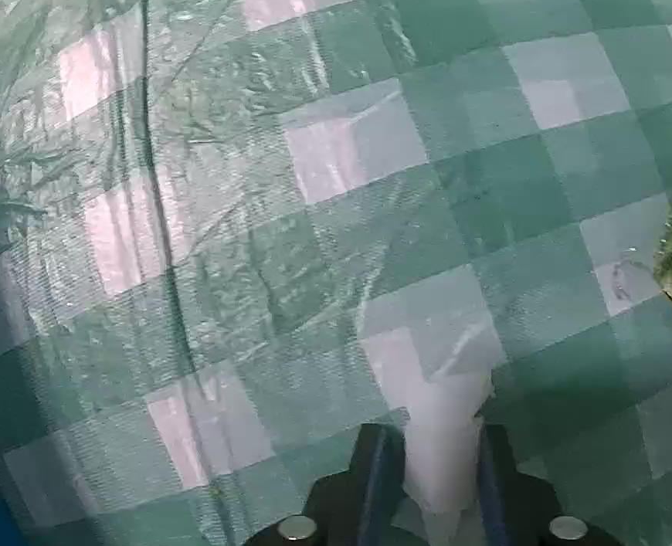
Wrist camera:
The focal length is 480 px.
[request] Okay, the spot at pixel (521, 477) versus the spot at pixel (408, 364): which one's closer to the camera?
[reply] spot at pixel (521, 477)
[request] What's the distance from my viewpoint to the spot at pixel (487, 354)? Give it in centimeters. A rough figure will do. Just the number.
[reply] 12
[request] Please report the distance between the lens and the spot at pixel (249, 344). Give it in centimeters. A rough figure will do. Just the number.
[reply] 13
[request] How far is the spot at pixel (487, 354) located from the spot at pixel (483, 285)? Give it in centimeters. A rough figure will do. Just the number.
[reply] 2
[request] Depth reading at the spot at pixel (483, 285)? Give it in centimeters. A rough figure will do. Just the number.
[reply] 12
